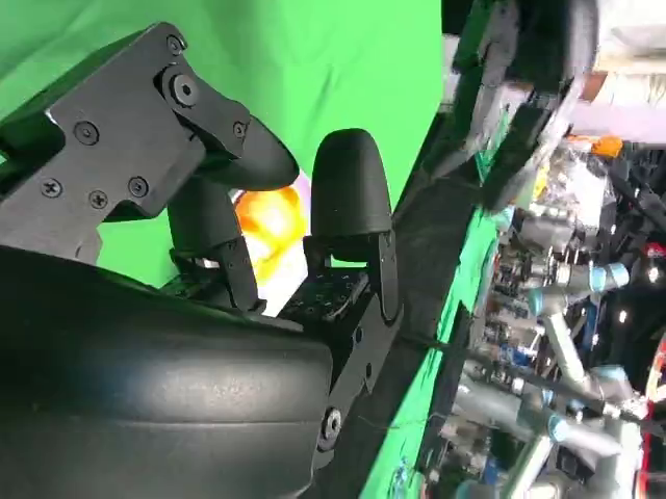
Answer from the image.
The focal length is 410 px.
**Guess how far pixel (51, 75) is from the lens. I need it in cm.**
Estimated at 19 cm.

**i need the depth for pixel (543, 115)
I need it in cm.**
Somewhere near 22 cm.

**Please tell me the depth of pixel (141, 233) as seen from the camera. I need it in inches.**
10 in or so.

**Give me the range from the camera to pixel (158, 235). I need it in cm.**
About 26 cm.

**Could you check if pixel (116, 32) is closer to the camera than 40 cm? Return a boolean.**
True

